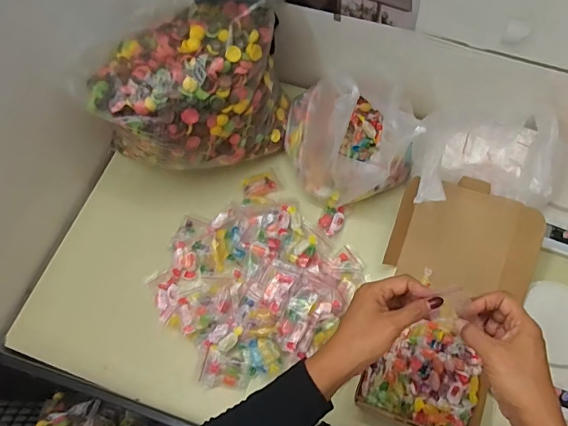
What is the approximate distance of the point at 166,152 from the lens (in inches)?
26.43

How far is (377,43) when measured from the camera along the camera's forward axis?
635mm

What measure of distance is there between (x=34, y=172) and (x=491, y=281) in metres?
0.75

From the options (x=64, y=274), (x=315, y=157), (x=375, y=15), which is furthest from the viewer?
(x=64, y=274)

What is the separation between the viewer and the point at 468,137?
27.55 inches

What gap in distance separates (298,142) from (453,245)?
0.31 m

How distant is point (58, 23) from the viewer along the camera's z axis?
681mm

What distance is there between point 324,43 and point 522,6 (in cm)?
33.4

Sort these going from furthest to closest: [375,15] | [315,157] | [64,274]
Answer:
[64,274]
[315,157]
[375,15]

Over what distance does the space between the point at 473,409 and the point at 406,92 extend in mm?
476

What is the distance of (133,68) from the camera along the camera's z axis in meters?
0.64

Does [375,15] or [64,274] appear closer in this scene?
[375,15]

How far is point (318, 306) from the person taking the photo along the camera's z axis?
2.085 feet

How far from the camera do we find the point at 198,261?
0.72m

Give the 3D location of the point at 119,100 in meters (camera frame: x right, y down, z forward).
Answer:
(-0.216, -0.151, 0.616)

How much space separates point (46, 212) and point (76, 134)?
141 millimetres

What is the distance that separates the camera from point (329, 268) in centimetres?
68.9

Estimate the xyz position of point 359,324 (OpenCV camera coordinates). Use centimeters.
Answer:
(7.7, 11.1, 41.7)

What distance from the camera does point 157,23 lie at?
0.68 meters

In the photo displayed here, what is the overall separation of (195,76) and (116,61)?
0.422 feet

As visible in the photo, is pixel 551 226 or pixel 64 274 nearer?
pixel 551 226

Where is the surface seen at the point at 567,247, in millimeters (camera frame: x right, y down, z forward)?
(453, 54, 636)
